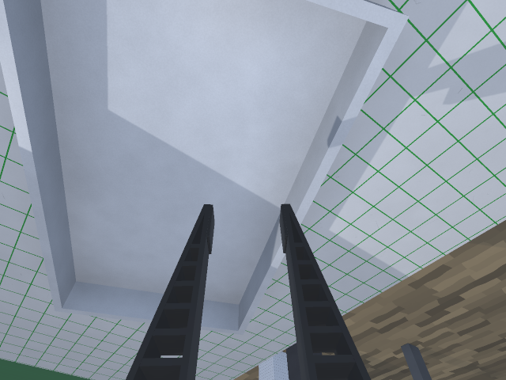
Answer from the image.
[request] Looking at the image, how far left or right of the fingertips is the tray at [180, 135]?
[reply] left by 4.3 cm
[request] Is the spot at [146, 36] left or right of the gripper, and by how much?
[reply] left by 5.2 cm
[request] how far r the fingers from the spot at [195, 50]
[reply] 9.3 cm
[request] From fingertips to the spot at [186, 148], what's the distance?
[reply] 7.8 cm
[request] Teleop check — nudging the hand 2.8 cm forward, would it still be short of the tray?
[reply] yes
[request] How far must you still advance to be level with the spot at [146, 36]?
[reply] 6.9 cm
